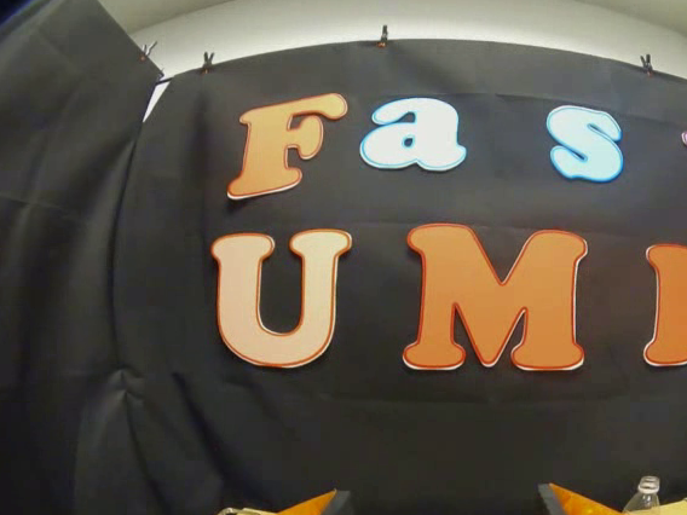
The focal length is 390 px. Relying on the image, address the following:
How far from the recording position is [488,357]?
630 mm

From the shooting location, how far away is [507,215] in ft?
2.236

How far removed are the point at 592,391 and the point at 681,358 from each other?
0.692 ft

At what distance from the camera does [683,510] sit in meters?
0.364

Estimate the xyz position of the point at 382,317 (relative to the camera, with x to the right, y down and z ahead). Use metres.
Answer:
(0.070, 0.123, 0.690)

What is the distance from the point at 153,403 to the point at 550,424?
83.0cm

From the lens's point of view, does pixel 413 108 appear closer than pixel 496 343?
No

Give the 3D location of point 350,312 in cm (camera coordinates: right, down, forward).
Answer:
(1.1, 11.4, 70.4)

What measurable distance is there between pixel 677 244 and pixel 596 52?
2.898 feet

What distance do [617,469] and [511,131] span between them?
847 mm

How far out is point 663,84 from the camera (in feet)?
2.349

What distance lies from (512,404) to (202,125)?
1048 millimetres

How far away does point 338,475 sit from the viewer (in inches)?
26.54

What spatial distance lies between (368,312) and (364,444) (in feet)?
0.976

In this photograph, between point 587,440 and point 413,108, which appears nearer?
point 587,440

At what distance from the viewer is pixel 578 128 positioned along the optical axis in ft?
2.340

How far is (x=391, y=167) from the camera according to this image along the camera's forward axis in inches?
30.47

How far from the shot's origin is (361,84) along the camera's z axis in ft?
2.923

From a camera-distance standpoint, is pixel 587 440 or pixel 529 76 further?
pixel 529 76

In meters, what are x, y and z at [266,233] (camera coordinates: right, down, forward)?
(-0.159, -0.057, 0.784)

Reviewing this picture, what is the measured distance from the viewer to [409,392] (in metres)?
0.667
